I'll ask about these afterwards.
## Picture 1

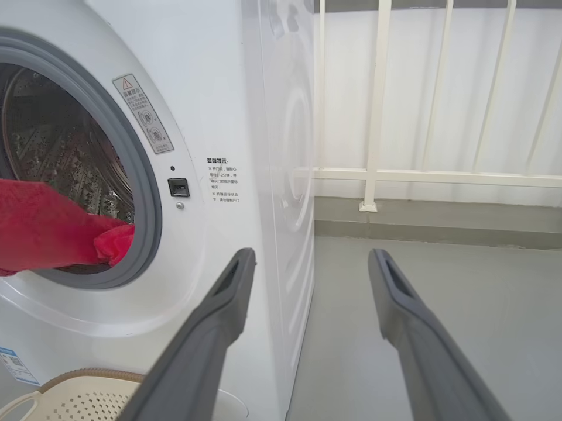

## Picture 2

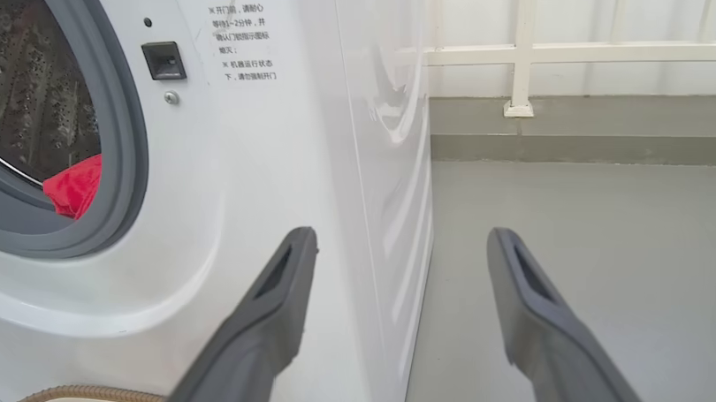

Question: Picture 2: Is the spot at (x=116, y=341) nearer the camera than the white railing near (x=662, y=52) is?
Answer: yep

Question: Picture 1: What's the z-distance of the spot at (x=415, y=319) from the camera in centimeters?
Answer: The spot at (x=415, y=319) sits about 7.3 cm away.

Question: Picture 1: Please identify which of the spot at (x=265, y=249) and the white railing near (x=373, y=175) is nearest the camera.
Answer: The spot at (x=265, y=249).

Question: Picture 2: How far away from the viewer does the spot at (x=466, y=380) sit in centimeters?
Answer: About 58.5 cm from the camera.

